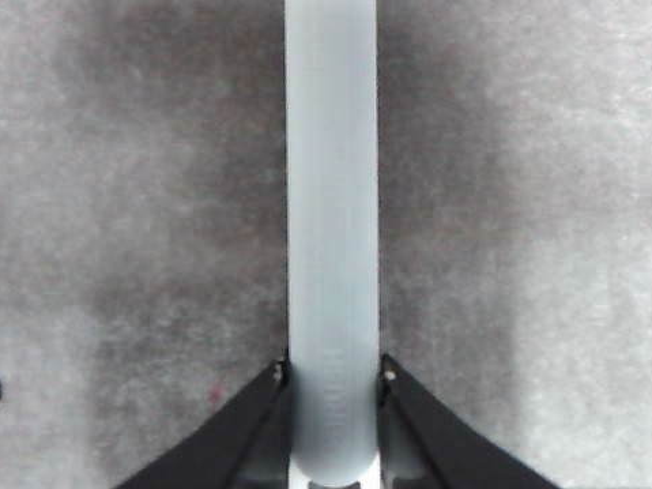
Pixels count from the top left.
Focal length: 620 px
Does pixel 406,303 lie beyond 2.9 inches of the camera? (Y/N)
Y.
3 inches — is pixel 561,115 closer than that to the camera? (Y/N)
N.
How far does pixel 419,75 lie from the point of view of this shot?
5.8 inches.
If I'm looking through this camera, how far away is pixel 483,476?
3.2 inches.
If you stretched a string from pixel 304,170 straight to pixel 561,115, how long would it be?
2.9 inches.
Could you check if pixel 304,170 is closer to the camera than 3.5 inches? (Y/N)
N.
